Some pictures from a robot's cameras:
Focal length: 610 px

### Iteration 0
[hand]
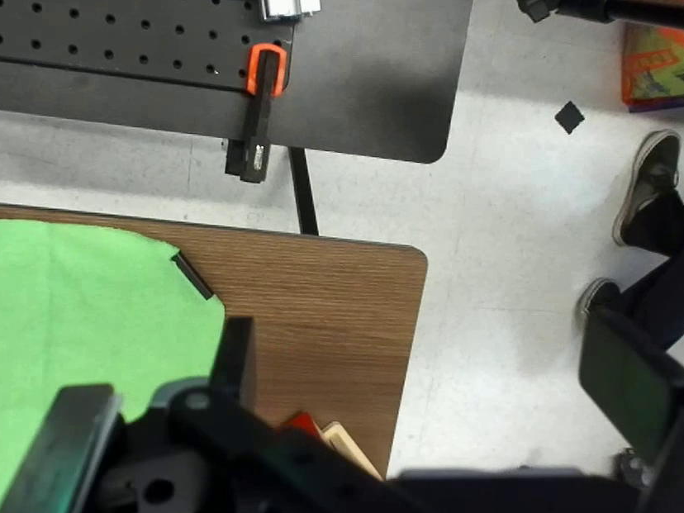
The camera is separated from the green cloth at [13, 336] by 49.1 cm.

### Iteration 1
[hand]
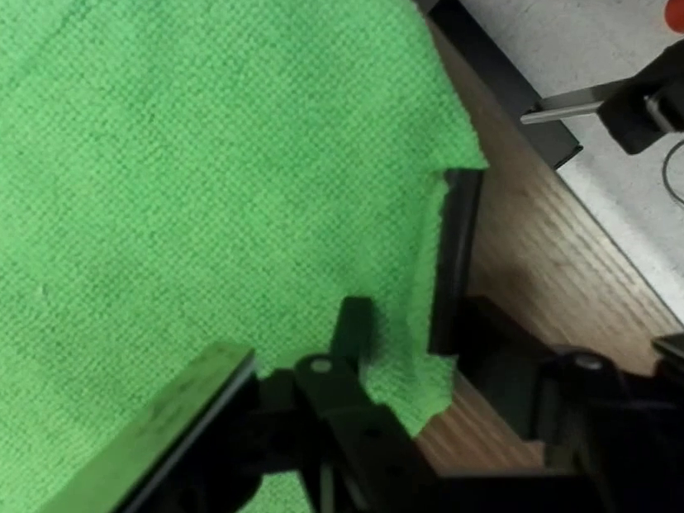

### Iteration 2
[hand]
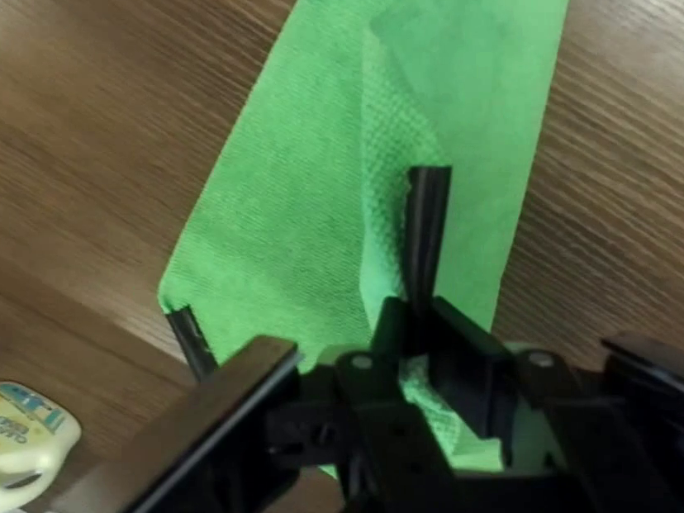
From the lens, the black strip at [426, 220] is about 15.2 cm away.
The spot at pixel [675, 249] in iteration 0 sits 131.2 cm from the camera.

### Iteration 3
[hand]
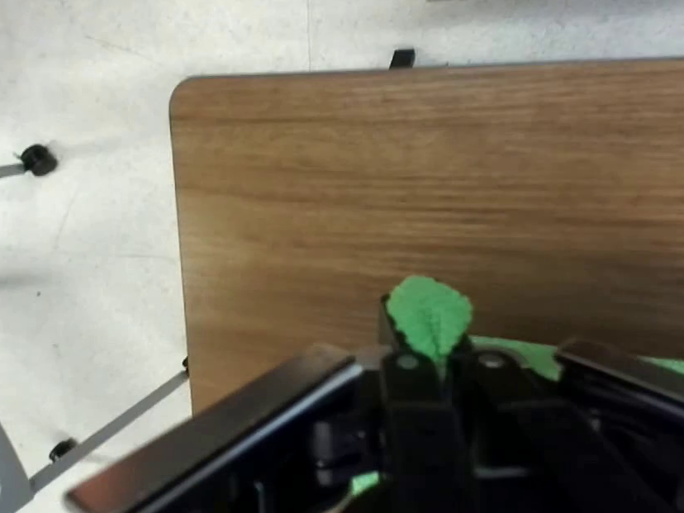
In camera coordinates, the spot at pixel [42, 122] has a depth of 120.7 cm.
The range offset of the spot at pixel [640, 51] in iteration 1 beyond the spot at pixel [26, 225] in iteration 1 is 73.7 cm.
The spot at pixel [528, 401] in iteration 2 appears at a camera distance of 11.0 cm.
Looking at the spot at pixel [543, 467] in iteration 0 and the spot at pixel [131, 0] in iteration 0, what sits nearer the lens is the spot at pixel [131, 0] in iteration 0.
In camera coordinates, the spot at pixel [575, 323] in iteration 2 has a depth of 29.4 cm.
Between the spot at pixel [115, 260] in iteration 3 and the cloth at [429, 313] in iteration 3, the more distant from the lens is the spot at pixel [115, 260] in iteration 3.
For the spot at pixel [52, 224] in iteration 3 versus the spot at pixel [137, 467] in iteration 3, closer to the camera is the spot at pixel [137, 467] in iteration 3.
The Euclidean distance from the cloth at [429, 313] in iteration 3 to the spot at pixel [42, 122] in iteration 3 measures 125.7 cm.
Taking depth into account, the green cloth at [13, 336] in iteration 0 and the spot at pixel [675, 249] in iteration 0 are 127.8 cm apart.
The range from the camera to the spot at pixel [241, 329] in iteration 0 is 14.4 cm.
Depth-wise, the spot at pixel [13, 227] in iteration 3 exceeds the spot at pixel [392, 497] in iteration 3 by 121.3 cm.
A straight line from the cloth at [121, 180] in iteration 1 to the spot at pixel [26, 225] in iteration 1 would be 2.8 cm long.
